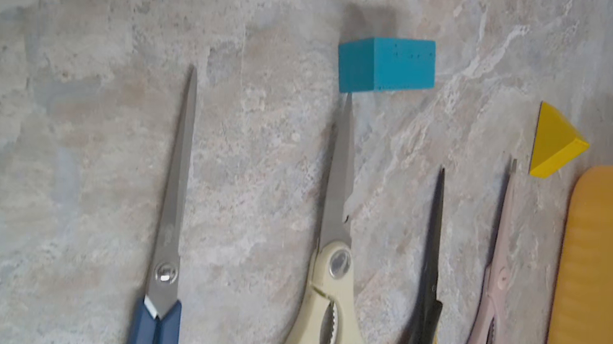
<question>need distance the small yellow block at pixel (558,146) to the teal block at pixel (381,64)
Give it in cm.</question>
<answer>23.0 centimeters</answer>
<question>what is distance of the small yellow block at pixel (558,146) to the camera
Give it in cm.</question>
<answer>33.8 centimeters</answer>
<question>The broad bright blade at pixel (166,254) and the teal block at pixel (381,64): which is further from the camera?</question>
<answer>the teal block</answer>
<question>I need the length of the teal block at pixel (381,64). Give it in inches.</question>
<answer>2.1 inches</answer>
